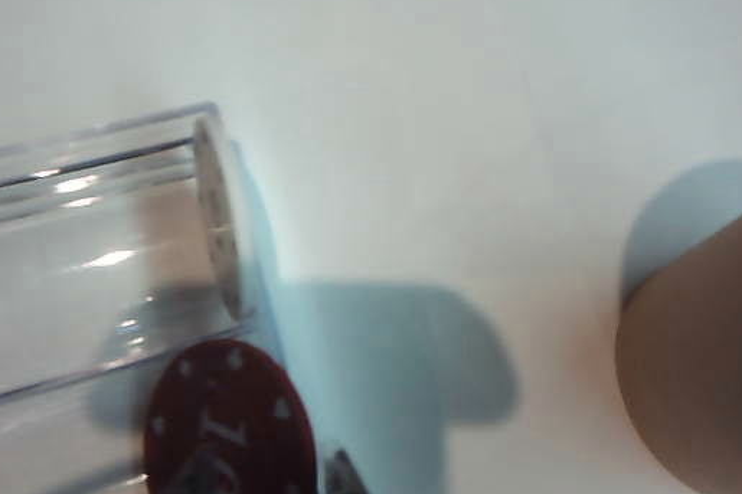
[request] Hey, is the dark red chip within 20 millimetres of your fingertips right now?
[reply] yes
